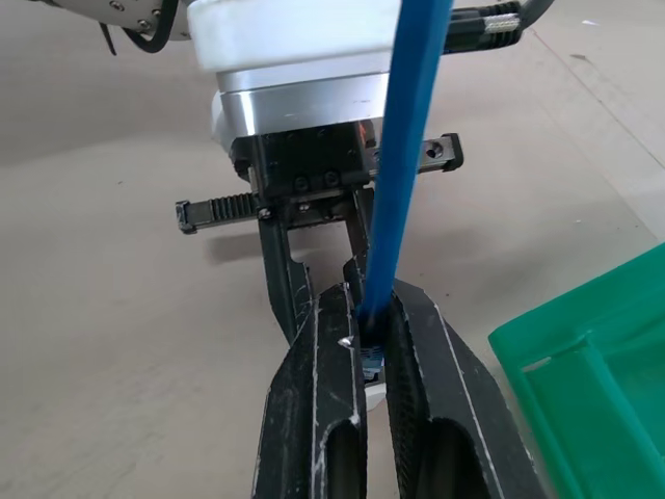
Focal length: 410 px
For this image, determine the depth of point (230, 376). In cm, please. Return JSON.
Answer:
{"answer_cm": 14.7}
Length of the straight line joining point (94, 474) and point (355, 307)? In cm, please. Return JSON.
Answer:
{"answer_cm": 11.0}
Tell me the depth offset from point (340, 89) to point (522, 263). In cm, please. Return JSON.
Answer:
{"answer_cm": 7.2}
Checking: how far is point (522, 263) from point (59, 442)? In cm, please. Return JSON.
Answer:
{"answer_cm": 19.2}
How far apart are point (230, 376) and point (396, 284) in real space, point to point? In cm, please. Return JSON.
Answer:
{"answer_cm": 8.8}
